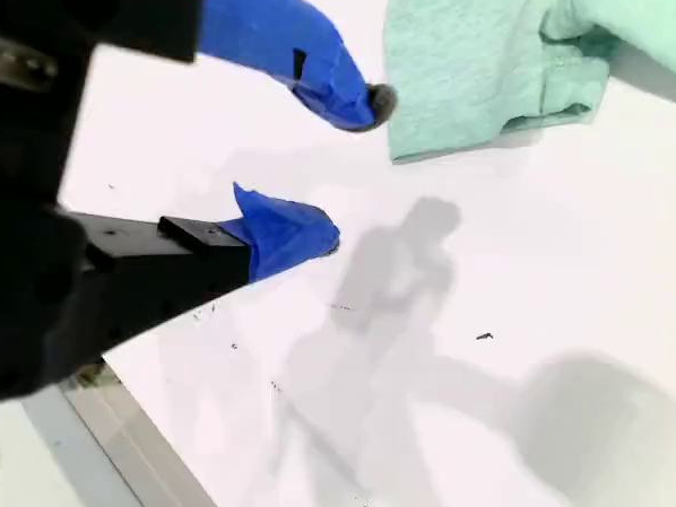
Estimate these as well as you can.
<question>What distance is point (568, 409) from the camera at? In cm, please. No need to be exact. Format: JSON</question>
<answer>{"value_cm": 12}</answer>
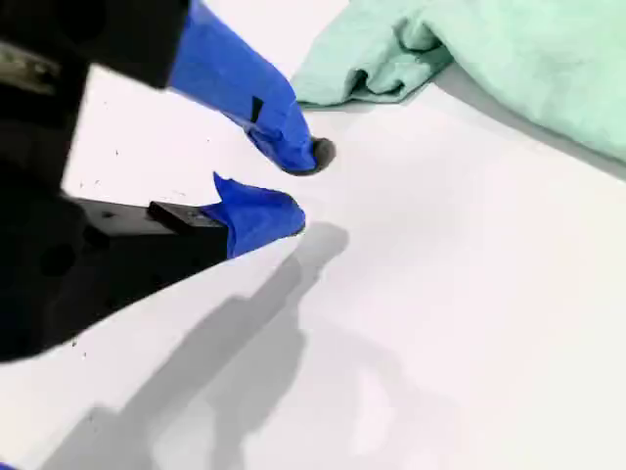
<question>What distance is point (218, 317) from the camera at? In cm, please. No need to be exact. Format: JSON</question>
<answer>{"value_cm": 15}</answer>
